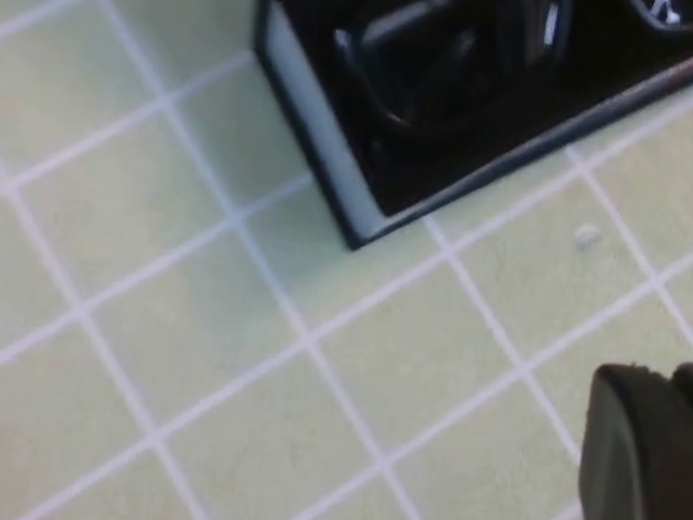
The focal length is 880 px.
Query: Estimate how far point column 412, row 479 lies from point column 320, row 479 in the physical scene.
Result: 1.0 in
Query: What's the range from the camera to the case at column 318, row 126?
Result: 9.5 in
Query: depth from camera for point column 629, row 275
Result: 10.4 in
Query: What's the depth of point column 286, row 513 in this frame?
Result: 9.5 in
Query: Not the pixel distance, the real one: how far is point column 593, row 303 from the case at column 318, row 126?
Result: 3.8 in
